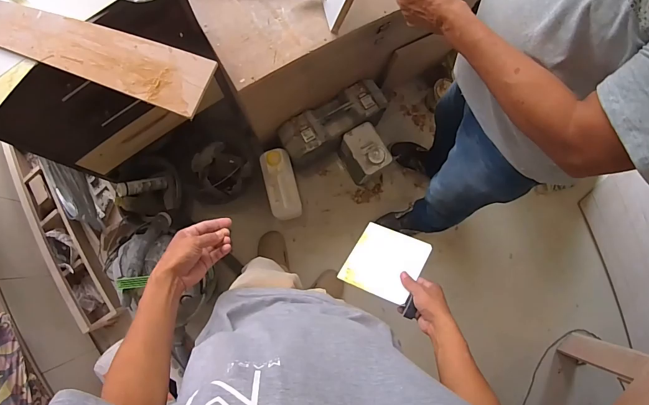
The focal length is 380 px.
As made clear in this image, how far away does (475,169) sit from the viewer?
738 mm

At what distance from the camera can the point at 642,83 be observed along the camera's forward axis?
0.259 m

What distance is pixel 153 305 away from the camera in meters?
0.456

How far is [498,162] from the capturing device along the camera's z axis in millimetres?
681

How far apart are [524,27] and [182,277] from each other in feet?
1.903

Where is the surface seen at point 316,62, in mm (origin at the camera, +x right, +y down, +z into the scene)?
(-18, -338, 881)

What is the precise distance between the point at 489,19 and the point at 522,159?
0.860 feet

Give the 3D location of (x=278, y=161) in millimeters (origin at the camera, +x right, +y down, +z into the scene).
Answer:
(-141, -127, 1165)

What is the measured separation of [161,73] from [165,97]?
4.4 centimetres

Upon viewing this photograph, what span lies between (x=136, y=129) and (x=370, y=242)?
763 millimetres

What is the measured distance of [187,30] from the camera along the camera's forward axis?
758 millimetres

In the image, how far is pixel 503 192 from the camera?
73.2 cm

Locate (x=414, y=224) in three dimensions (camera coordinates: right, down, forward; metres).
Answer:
(0.306, 0.077, 1.276)

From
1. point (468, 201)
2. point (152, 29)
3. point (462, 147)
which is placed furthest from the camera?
point (468, 201)

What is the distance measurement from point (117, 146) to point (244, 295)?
0.729 m

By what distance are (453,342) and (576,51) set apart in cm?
44.3

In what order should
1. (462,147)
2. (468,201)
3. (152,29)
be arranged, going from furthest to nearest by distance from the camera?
(468,201) > (462,147) > (152,29)

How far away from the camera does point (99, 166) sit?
105.7 cm

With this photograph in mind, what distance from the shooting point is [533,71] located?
379 millimetres

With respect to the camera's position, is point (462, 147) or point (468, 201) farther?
point (468, 201)

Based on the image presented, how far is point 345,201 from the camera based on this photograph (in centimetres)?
141.1

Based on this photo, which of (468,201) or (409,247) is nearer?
(409,247)
